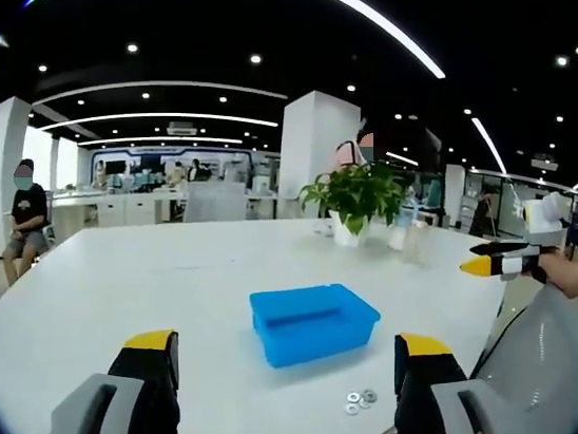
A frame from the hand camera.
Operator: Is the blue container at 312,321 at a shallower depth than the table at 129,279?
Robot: Yes
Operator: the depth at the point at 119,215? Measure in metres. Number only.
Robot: 2.08
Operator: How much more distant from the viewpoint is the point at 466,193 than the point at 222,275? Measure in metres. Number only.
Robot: 3.36
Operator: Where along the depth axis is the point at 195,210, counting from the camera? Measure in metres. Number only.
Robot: 1.62
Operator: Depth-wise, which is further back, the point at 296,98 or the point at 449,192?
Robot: point at 449,192
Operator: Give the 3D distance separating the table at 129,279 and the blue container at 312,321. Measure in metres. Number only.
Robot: 0.43
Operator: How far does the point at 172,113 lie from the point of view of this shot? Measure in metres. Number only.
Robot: 3.97
